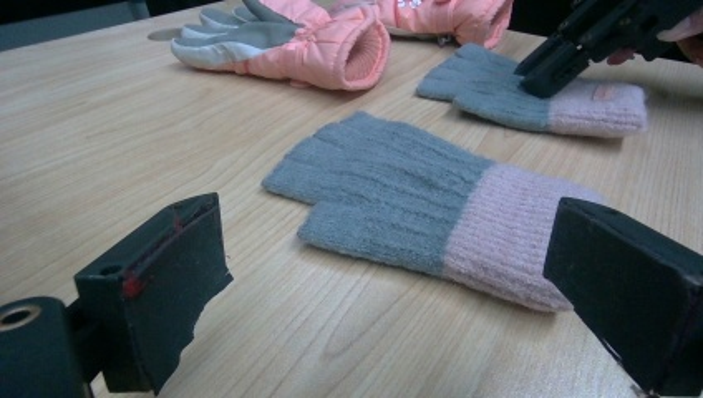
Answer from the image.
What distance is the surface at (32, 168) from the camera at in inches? Around 8.4 inches
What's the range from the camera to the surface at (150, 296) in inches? Around 2.6 inches
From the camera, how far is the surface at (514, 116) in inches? Around 9.6 inches
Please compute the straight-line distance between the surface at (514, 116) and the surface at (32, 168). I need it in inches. Around 12.0 inches
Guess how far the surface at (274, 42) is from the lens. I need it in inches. Around 11.5 inches
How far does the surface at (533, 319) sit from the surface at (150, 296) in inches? Around 5.2 inches
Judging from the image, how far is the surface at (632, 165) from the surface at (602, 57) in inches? Around 3.0 inches
